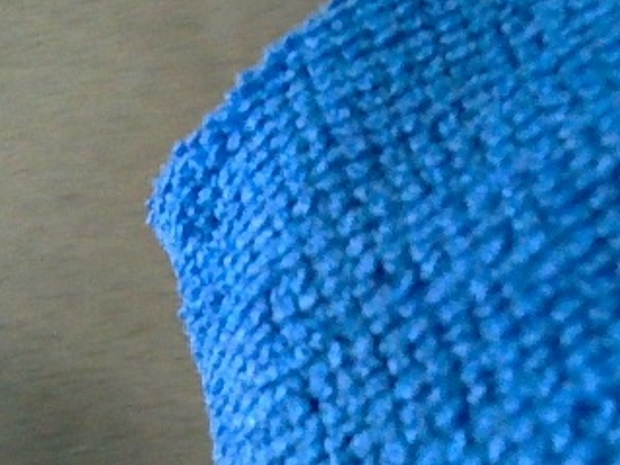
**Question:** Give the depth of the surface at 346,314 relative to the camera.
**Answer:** 7 cm.

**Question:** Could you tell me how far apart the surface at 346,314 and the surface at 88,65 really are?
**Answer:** 46 cm.

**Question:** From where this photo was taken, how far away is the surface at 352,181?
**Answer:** 8 cm.

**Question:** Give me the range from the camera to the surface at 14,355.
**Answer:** 43 cm.

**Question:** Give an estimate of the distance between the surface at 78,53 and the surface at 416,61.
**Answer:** 46 cm.

